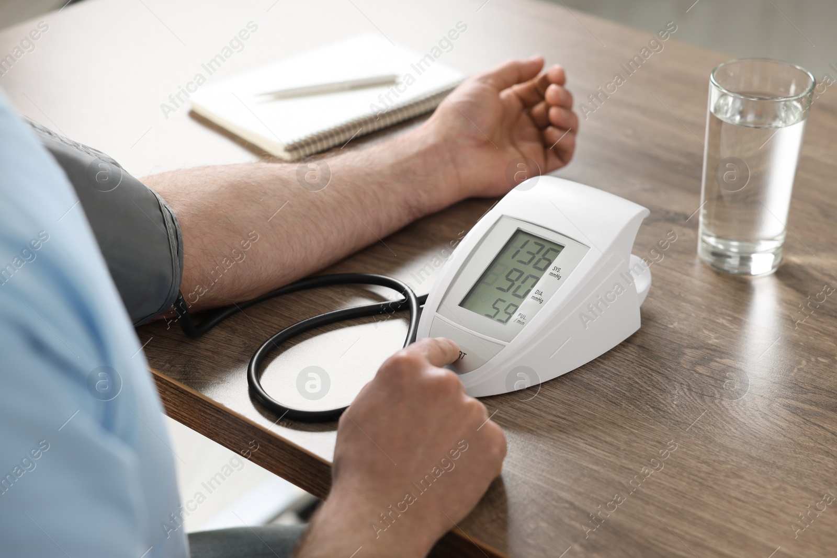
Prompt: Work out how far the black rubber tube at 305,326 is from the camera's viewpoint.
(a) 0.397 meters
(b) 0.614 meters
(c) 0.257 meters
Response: (b) 0.614 meters

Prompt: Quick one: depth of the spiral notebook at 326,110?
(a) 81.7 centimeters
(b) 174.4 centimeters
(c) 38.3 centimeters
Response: (a) 81.7 centimeters

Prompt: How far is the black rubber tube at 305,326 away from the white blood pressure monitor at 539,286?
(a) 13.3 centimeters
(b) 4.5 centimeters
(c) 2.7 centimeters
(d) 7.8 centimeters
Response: (a) 13.3 centimeters

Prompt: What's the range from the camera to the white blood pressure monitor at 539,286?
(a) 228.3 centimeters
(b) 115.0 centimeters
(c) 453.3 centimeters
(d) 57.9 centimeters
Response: (d) 57.9 centimeters

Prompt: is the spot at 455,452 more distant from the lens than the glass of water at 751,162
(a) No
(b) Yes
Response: (a) No

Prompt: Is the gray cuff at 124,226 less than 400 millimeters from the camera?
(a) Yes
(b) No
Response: (b) No

